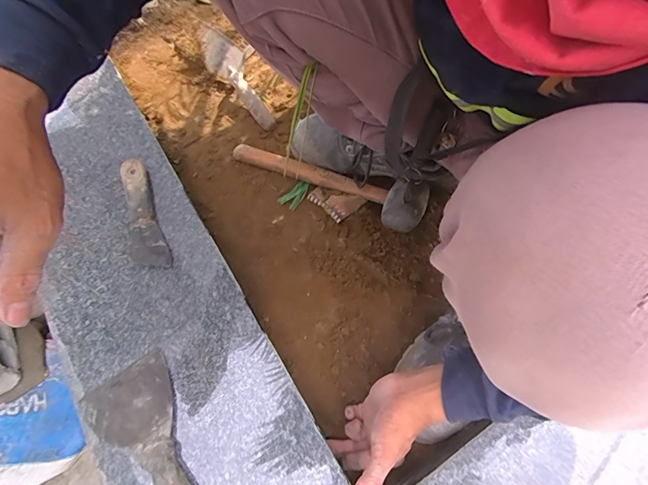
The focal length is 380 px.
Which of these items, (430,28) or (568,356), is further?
(430,28)

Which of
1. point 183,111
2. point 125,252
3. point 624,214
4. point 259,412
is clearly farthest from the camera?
point 183,111

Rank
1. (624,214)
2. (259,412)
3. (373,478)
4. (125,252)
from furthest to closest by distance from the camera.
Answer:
(125,252) > (259,412) > (373,478) > (624,214)

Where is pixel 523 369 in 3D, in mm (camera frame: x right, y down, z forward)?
(74, 47, 143)

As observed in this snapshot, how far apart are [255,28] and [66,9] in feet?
0.448

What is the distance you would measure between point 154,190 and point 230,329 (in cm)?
23.3

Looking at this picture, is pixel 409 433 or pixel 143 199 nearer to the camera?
pixel 409 433

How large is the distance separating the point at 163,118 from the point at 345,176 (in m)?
0.380

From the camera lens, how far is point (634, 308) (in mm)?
113

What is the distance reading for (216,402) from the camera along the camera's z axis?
413 mm

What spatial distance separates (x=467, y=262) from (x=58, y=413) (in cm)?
158.4

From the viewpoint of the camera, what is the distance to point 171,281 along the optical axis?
0.474m

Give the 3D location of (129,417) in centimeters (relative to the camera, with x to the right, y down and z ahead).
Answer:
(-20.6, 18.6, 39.8)

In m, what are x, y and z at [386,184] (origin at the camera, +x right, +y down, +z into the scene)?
(0.105, -0.098, 0.650)

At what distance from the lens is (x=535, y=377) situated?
142 mm

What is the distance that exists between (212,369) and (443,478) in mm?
270

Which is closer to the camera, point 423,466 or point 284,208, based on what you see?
point 423,466

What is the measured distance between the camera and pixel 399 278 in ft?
1.858

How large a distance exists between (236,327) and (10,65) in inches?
12.60

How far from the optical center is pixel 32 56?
213 mm

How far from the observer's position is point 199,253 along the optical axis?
1.619 ft

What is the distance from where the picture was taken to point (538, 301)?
0.127 metres

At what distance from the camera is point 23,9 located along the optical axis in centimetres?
21.2
